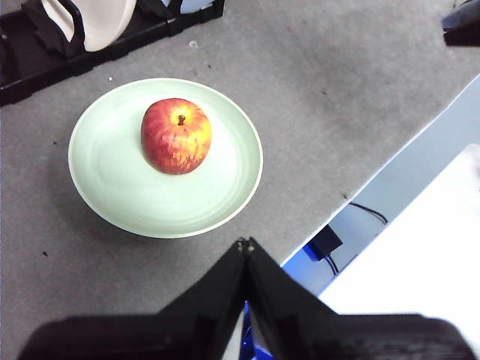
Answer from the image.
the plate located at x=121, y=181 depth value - 0.359 m.
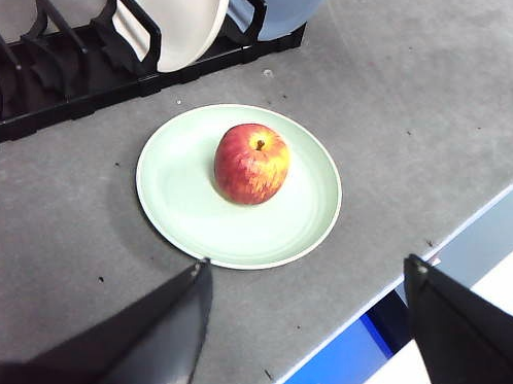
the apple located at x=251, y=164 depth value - 0.423 m.
